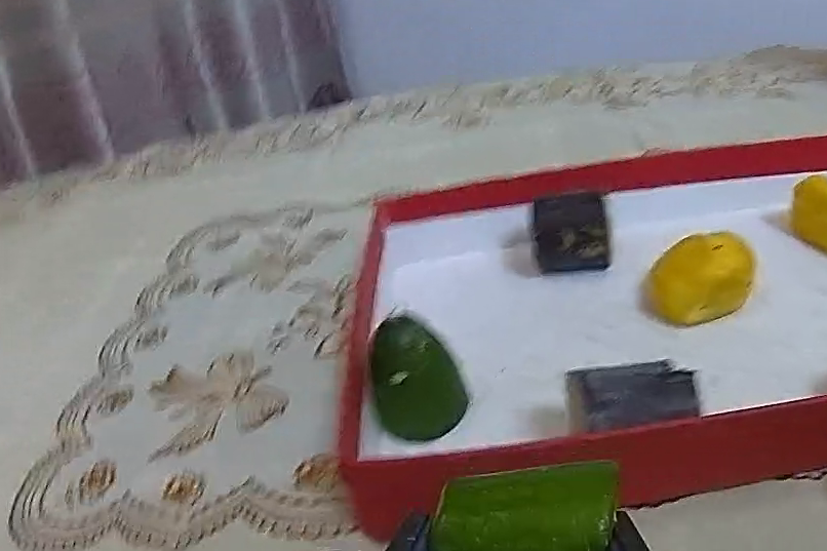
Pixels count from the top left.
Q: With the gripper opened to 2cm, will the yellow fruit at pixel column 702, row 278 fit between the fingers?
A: nope
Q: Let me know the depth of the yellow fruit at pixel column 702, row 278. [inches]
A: 11.4in
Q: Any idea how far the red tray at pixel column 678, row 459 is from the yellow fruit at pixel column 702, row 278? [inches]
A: 3.9in
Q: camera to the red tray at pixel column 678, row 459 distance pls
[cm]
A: 21.2cm
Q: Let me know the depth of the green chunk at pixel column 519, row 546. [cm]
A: 13.1cm
